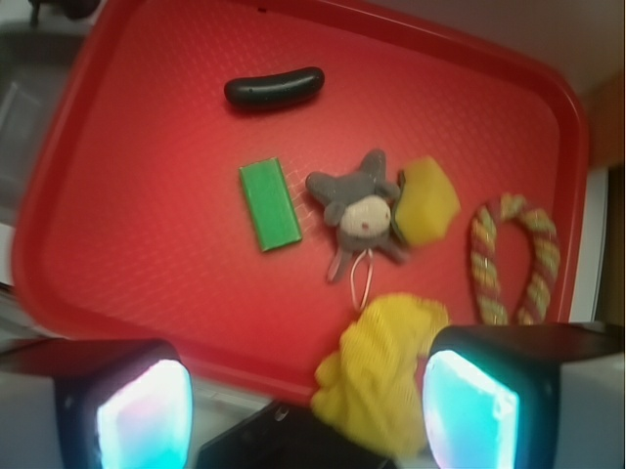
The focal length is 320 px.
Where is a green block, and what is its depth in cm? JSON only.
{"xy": [266, 191], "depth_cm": 22.4}
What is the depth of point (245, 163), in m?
0.24
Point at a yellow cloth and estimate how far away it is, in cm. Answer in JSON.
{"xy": [368, 398], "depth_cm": 17.7}
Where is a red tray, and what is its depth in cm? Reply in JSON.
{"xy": [135, 241], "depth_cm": 23.4}
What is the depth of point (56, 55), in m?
0.26
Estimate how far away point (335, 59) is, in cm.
25.6
